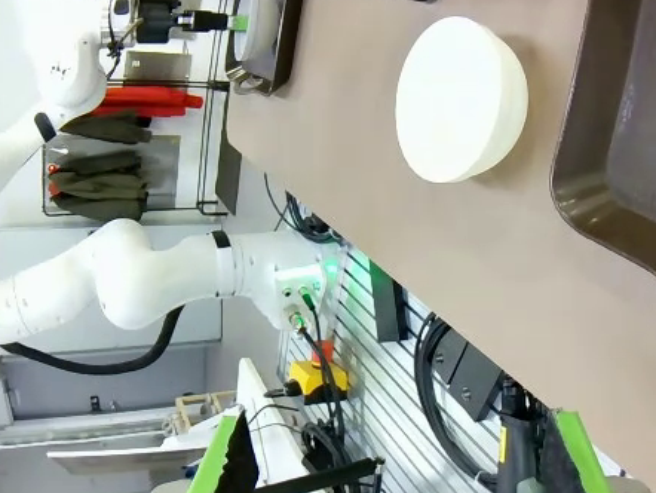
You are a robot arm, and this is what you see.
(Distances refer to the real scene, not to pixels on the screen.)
Point [518, 33] and point [54, 213] sit about 404.2 centimetres from each other.
Point [575, 360] and point [361, 403] sit about 58.6 centimetres from each other.
Point [278, 415] and point [388, 224] sit about 64.8 centimetres from each other.
How much farther point [388, 224] is than point [575, 360] from the camera: 19.9 centimetres.
